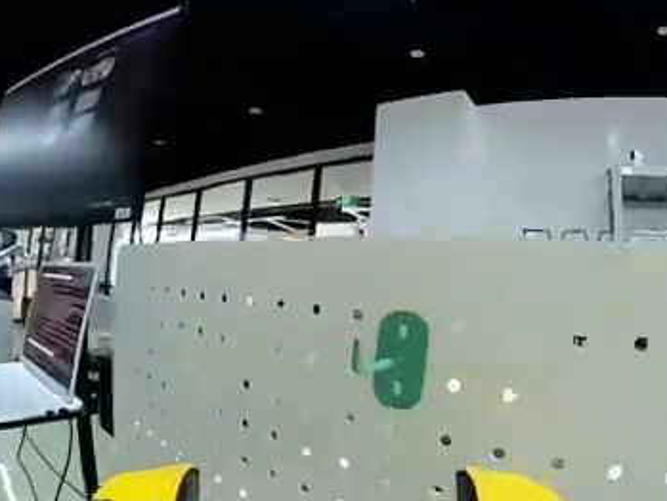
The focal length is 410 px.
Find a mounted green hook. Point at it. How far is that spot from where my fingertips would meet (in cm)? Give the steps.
Where the fingertips would meet: pixel (355, 447), depth ~ 12.8 cm
Mounted green hook: pixel (398, 360), depth ~ 18.1 cm
Ahead = object depth - fingertip depth = 18.1 - 12.8 = 5.3 cm
Right of the fingertips ~ 2.4 cm
Down from the fingertips ~ -2.0 cm
Distance = sqrt(ahead**2 + right**2 + down**2) = sqrt(5.3**2 + 2.4**2 + (-2.0)**2) = 6.2 cm
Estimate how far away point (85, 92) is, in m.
0.556
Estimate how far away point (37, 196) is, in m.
0.582
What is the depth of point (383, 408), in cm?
18.4
